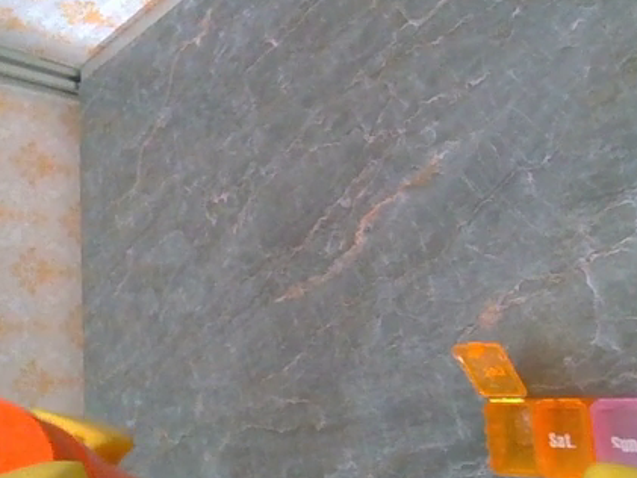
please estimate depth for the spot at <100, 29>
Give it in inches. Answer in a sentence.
That's 28.8 inches.
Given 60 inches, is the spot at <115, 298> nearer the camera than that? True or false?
True.
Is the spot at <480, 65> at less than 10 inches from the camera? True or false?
False.
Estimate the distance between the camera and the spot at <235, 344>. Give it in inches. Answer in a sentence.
The camera is 19.9 inches from the spot at <235, 344>.
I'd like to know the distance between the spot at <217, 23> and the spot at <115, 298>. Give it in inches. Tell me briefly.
About 12.4 inches, straight-line.
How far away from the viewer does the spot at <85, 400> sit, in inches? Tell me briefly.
Approximately 27.6 inches.
